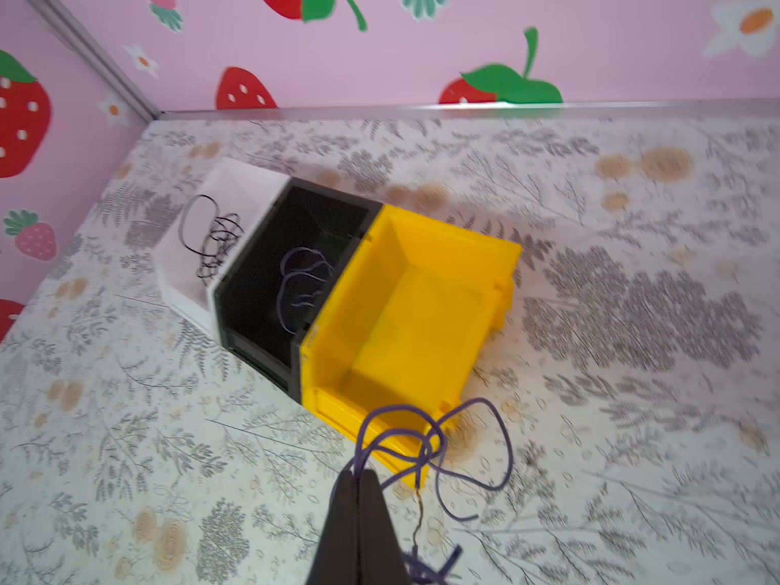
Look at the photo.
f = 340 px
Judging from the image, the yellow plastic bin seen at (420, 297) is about 182 millimeters long.
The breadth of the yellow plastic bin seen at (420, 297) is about 123 millimeters.
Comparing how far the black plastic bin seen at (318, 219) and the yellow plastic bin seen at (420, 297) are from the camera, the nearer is the yellow plastic bin.
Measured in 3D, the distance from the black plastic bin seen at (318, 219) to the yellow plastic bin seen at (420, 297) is 149 millimeters.
